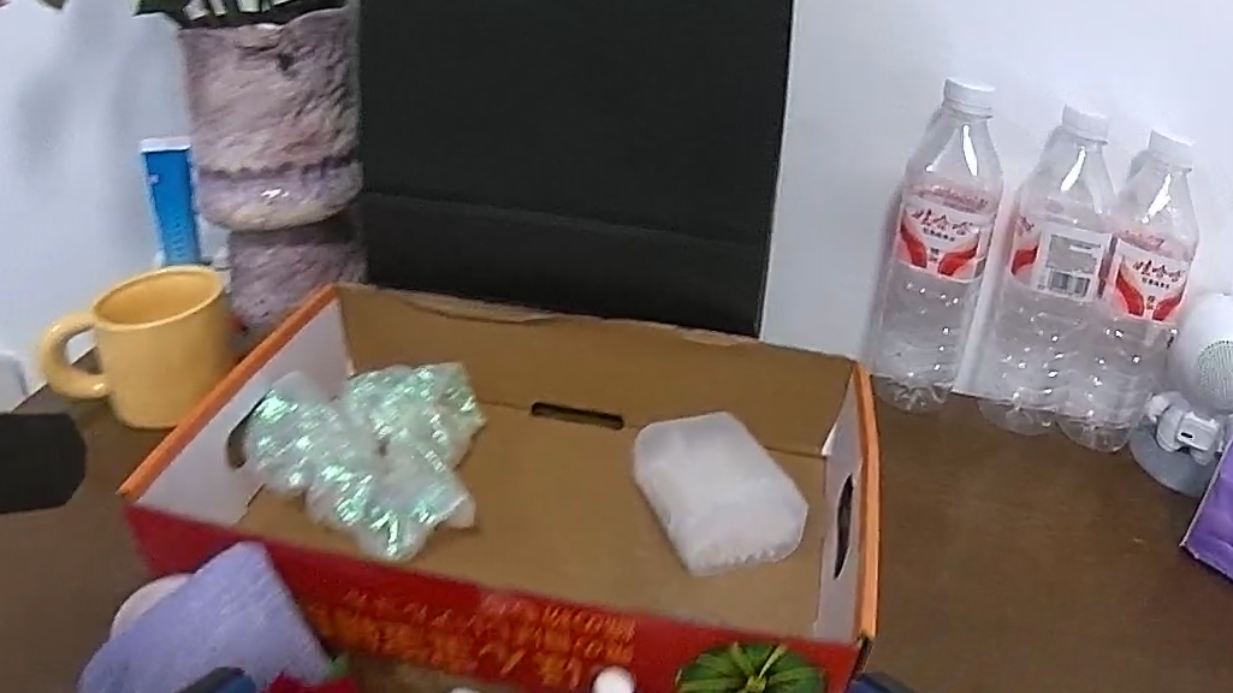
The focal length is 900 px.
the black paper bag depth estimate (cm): 46.5
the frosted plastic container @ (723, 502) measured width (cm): 6.7
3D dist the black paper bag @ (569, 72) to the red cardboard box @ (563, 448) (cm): 22.0
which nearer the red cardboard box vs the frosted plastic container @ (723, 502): frosted plastic container
